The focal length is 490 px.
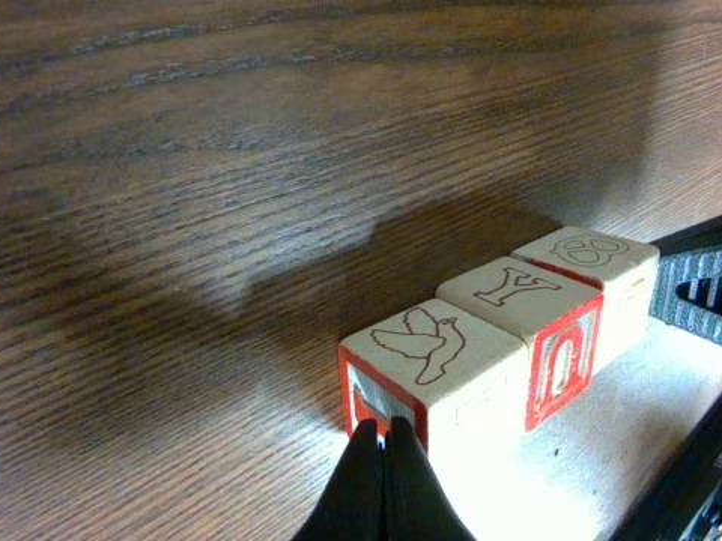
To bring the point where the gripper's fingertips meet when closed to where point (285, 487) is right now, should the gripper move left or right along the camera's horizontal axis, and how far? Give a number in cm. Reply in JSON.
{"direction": "left", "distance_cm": 2.2}

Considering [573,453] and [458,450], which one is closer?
[458,450]

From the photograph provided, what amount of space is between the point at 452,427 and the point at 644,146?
0.139 metres

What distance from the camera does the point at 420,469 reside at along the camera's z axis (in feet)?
0.239

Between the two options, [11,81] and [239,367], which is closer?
[11,81]

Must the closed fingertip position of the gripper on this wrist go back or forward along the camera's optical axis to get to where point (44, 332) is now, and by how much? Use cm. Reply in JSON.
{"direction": "back", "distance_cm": 1.9}

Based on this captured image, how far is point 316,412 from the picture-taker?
0.375ft

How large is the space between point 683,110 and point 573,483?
0.178 metres

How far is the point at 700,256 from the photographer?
0.440ft

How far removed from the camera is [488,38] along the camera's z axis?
0.111 metres

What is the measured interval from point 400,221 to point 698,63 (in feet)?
0.506

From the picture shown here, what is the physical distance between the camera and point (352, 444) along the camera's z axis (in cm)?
8.2

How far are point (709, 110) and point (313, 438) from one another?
0.209 metres

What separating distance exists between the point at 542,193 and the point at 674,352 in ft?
0.640

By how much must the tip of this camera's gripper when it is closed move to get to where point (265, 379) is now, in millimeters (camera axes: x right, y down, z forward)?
(-24, -11, 7)

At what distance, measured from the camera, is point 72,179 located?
72 millimetres

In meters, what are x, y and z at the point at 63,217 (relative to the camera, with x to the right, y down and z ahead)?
(-0.043, -0.008, 0.072)

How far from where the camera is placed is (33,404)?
0.078 meters

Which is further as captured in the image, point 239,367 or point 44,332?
point 239,367

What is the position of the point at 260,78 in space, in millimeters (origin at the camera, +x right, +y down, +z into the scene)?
(-17, -32, 83)

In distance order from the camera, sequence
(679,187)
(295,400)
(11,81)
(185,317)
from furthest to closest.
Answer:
(679,187) → (295,400) → (185,317) → (11,81)

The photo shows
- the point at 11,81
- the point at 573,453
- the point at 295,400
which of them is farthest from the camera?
the point at 573,453

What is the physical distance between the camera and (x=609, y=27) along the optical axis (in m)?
0.138

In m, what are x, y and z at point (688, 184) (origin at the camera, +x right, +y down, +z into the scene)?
(0.145, -0.038, 0.207)

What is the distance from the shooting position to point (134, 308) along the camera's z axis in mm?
82

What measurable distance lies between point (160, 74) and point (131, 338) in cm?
4.3

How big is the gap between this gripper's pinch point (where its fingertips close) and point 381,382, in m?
0.012
